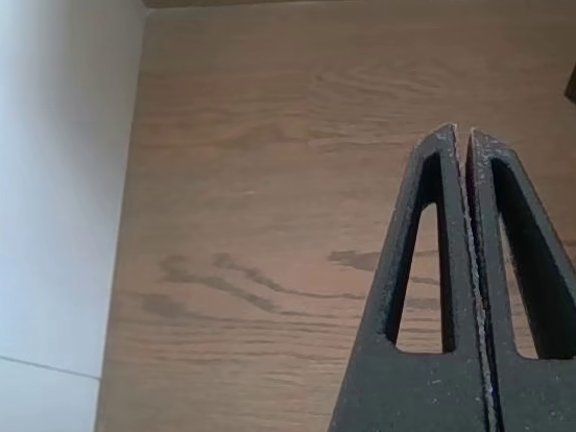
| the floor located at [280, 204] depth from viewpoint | 95 cm |
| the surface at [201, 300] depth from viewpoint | 94 cm |
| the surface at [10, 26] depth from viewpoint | 72 cm |
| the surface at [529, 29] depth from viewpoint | 95 cm |
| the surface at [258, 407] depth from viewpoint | 89 cm |
